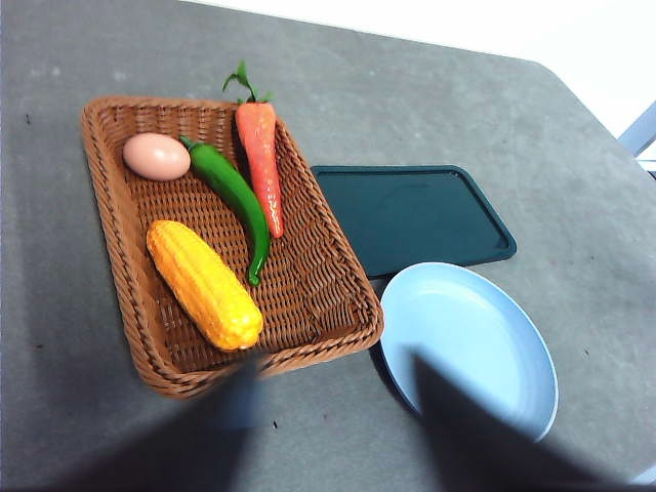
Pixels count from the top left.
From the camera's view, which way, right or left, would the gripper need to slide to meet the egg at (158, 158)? Left.
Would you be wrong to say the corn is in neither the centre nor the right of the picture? No.
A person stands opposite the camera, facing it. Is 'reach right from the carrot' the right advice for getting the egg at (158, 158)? Yes.
